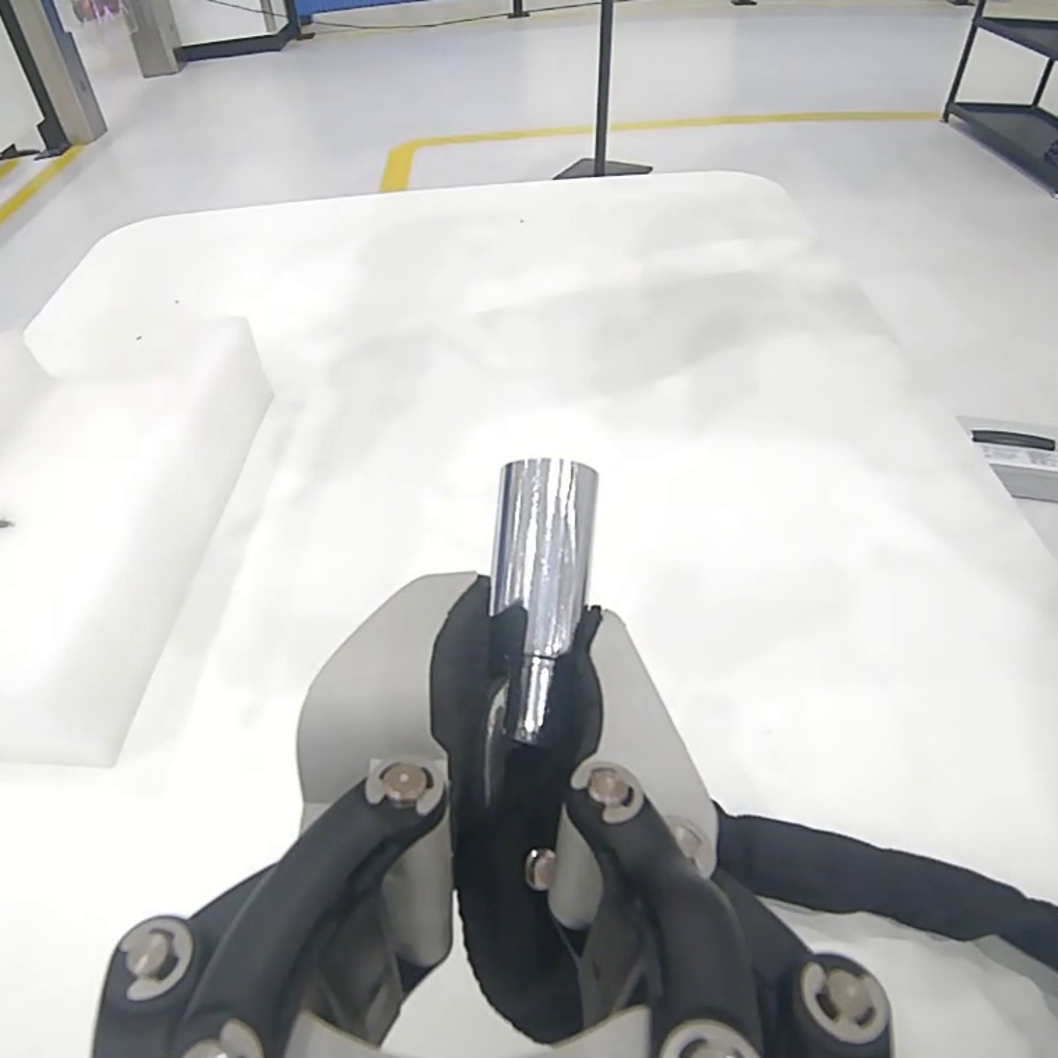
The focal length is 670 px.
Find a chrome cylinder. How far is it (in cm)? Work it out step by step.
Location: (543, 501)
Endpoints: (492, 596), (585, 605)
Span in the image = √((585 - 492)² + (605 - 596)²) = 93 px
Physical span ≈ 1.7 cm
Depth = focal length × physical span / span in the image = 670 × 1.7 / 93 = 12.2 cm
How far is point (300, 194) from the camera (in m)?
2.375
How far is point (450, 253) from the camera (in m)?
0.507
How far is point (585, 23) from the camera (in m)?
3.666
